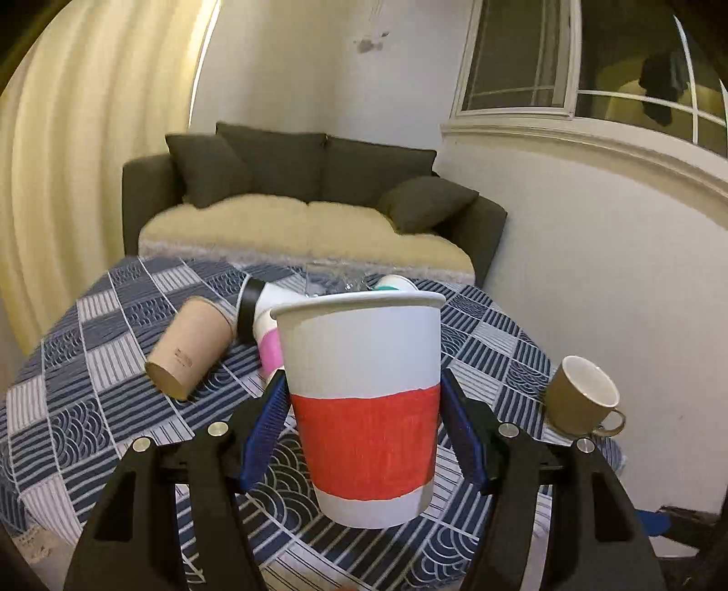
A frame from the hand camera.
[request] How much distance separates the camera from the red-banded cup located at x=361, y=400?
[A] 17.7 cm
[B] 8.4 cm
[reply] B
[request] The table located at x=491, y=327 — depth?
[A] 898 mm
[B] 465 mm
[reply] B
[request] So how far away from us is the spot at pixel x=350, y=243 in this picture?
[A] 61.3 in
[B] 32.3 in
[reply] B
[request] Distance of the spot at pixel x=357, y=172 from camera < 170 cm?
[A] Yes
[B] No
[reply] A
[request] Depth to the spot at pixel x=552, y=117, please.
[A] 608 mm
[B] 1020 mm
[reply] A
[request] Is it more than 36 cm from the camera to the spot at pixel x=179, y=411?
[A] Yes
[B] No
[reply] B
